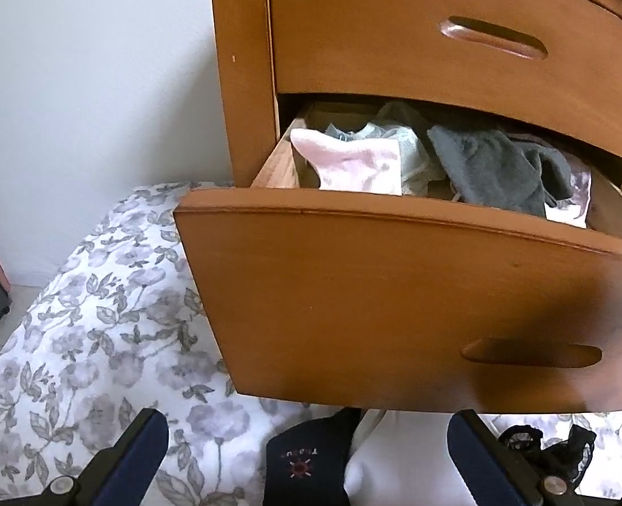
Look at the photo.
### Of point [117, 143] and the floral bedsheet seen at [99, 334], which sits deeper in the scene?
Point [117, 143].

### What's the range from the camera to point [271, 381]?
About 20.6 cm.

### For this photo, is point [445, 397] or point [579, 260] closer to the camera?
Point [579, 260].

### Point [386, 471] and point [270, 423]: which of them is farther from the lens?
Point [270, 423].

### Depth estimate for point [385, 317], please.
About 15.7 cm.

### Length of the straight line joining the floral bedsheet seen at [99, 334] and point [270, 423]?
About 28.9 cm.

